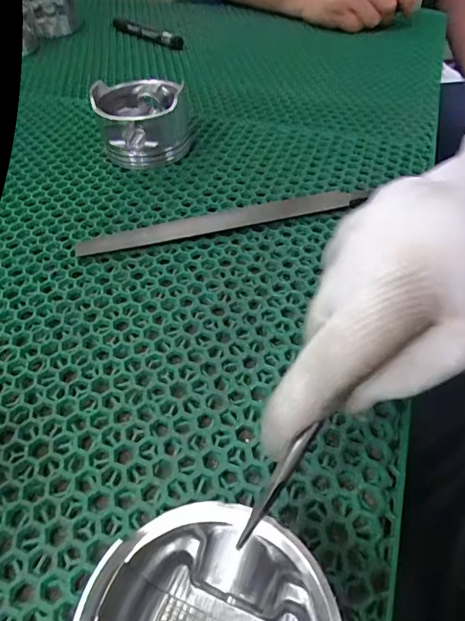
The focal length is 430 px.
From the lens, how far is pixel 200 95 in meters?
0.465

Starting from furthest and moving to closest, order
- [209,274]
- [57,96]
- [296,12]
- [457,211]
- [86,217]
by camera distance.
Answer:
[296,12] > [57,96] > [86,217] > [209,274] > [457,211]

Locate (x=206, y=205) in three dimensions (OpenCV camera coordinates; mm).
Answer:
(-20, -82, 336)

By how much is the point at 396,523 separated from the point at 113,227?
262 mm

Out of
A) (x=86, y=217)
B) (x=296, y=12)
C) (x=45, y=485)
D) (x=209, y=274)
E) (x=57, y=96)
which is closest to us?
(x=45, y=485)

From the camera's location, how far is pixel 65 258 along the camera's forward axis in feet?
0.993

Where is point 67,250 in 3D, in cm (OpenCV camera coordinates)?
(-11.8, -4.3, 30.8)

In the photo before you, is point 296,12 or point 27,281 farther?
point 296,12

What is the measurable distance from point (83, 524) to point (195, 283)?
15.2 centimetres

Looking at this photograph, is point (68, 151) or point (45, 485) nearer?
point (45, 485)

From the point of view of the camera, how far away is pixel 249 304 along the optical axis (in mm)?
272

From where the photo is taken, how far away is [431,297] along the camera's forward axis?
0.478ft

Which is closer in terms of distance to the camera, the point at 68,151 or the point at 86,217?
the point at 86,217

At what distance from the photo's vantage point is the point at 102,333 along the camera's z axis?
25.9 centimetres

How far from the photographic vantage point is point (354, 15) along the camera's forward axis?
21.78 inches

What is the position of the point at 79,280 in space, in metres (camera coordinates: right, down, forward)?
(-0.103, -0.020, 0.289)

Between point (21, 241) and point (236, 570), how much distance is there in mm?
273

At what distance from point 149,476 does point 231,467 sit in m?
0.039

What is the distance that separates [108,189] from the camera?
0.355 m

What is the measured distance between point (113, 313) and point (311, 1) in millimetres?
532

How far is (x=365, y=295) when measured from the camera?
0.149 m

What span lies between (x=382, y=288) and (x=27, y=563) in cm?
18.3

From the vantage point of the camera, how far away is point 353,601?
169 millimetres
